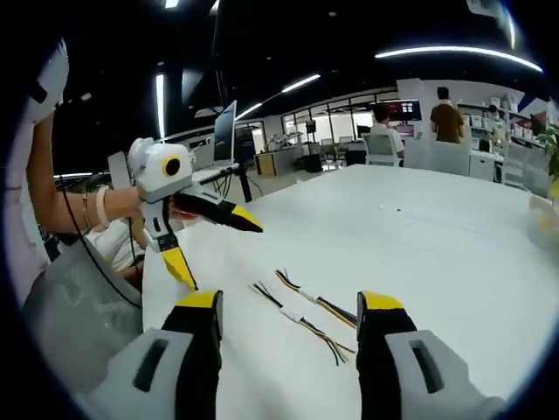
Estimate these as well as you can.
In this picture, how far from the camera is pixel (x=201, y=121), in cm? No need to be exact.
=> Depth: 509 cm.
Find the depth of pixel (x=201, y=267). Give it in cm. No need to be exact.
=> Around 34 cm.
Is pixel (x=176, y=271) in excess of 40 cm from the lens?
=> No
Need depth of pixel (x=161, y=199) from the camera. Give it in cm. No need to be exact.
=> Roughly 20 cm.
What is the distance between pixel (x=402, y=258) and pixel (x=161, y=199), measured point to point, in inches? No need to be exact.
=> Somewhere around 15 in.
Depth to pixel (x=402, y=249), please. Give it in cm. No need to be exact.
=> I'd say 27 cm.
